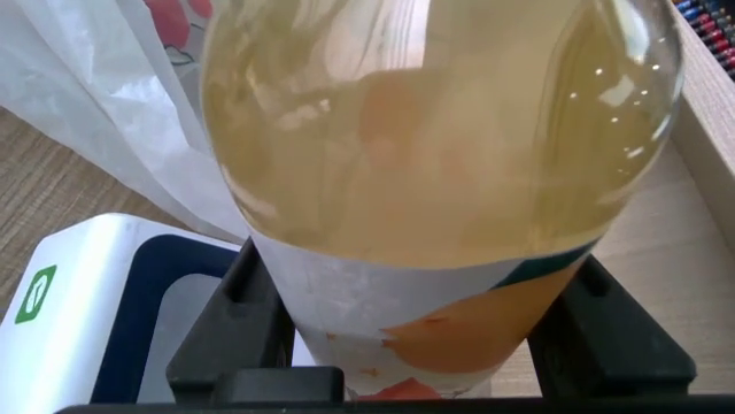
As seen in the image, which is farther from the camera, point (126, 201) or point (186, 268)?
point (126, 201)

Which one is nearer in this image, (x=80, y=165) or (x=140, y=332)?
(x=140, y=332)

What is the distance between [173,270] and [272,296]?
0.070 metres

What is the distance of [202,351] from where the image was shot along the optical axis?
0.069 metres

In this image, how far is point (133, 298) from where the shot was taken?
0.120 metres

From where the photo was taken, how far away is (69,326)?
10.7 centimetres

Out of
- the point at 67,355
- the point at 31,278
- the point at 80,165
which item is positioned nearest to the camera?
the point at 67,355

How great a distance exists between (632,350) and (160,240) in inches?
5.38

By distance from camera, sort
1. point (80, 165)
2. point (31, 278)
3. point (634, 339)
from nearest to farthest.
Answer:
1. point (634, 339)
2. point (31, 278)
3. point (80, 165)

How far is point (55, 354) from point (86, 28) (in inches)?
3.75

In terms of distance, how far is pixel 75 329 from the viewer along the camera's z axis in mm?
107

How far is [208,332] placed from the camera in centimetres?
7.3

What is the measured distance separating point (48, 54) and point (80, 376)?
0.115 meters

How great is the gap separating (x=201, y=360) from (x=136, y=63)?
0.102 m

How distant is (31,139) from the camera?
0.158 m

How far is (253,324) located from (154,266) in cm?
7.3

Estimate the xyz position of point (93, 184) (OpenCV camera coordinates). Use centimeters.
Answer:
(-12.5, -0.9, 17.0)

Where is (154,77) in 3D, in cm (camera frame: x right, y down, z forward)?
(-7.1, -4.3, 12.5)

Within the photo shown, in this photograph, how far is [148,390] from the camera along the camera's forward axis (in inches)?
4.40

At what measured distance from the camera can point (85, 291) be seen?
11.2 centimetres

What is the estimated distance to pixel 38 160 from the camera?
0.157m

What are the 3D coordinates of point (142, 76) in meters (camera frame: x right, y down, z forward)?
(-0.073, -0.042, 0.122)

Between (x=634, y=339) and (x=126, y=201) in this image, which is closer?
(x=634, y=339)
